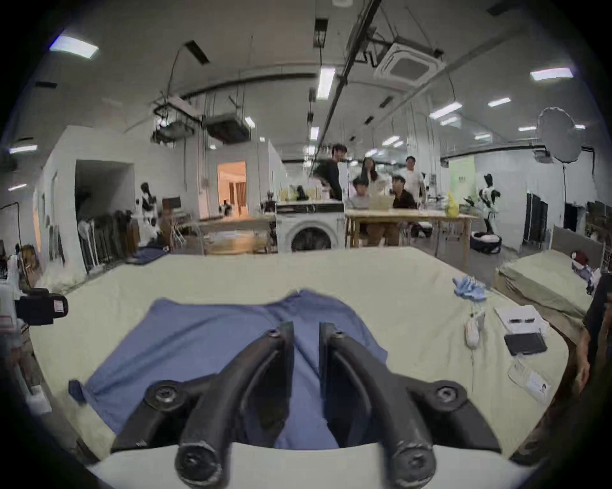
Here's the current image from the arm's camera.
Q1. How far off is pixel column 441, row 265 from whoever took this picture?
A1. 73.8 centimeters

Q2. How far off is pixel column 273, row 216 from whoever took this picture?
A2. 158.3 centimeters

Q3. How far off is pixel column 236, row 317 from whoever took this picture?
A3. 43.5 centimeters

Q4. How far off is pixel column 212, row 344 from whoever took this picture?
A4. 33.5 centimeters

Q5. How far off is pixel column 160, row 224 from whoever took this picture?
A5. 370.5 centimeters

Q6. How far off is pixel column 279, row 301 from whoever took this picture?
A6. 46.9 centimeters

